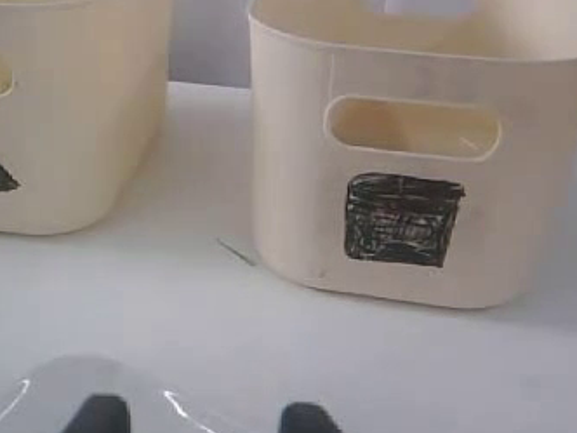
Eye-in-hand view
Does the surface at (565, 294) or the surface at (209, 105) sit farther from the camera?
the surface at (209, 105)
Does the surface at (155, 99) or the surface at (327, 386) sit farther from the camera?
the surface at (155, 99)
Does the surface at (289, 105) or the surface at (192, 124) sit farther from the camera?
the surface at (192, 124)
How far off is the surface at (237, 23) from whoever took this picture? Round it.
about 69 centimeters
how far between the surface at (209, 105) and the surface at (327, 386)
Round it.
about 33 centimeters
